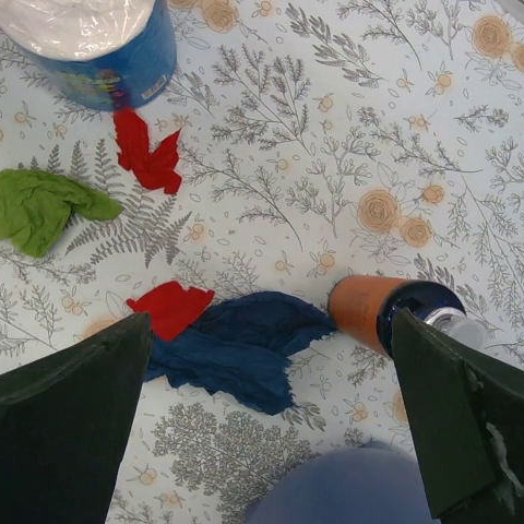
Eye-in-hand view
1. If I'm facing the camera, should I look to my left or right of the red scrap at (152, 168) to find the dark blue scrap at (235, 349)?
Left
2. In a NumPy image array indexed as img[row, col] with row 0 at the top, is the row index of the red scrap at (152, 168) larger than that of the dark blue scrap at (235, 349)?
No
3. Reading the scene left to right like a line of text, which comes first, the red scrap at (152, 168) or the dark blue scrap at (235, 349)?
The red scrap
